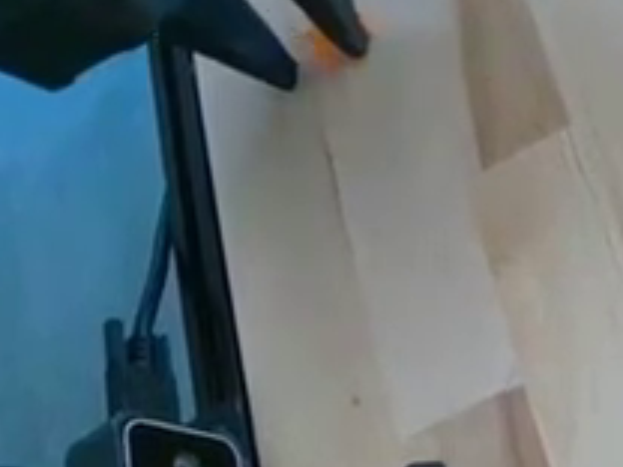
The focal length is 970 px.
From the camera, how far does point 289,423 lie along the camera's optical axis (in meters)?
0.312

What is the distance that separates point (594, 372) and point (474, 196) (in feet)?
0.236

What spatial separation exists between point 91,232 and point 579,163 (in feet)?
5.146

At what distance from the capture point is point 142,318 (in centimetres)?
35.2

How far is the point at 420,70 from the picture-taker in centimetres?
33.2

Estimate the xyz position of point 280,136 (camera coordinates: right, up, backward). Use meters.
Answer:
(-0.010, 0.034, -0.364)

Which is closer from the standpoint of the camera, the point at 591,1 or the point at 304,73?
the point at 591,1

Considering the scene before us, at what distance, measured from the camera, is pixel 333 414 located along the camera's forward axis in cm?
30.2

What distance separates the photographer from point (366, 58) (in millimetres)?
349

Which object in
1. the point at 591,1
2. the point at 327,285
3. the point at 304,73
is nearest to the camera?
the point at 591,1

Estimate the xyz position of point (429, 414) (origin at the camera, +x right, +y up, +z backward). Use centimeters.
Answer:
(3.5, -5.3, -28.0)

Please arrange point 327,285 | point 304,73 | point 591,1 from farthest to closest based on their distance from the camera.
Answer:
point 304,73 > point 327,285 > point 591,1

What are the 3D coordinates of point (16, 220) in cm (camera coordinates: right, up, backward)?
(-53.8, 1.9, -193.9)

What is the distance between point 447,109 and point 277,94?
0.257 feet

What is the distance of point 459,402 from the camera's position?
275mm

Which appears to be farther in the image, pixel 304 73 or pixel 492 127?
pixel 304 73

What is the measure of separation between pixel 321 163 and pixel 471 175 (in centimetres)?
6.2

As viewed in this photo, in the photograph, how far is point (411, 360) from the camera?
11.45 inches

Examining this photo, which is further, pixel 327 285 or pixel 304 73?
pixel 304 73

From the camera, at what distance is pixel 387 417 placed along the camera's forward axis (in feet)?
0.946

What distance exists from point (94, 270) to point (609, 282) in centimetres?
154.6

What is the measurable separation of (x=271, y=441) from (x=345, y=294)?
0.174ft

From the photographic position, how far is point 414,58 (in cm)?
33.6
